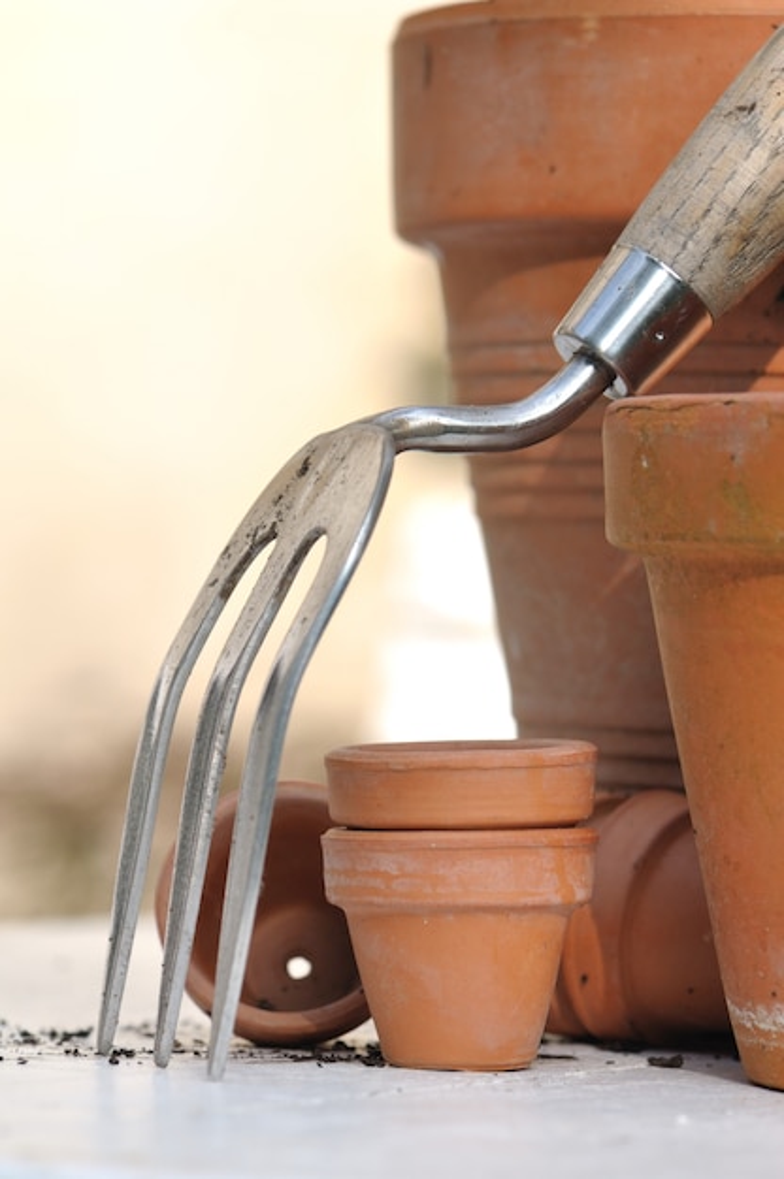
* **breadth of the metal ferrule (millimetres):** 27
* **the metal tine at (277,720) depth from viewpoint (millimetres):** 681
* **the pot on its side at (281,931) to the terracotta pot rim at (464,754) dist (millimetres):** 84
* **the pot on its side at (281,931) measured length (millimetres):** 57
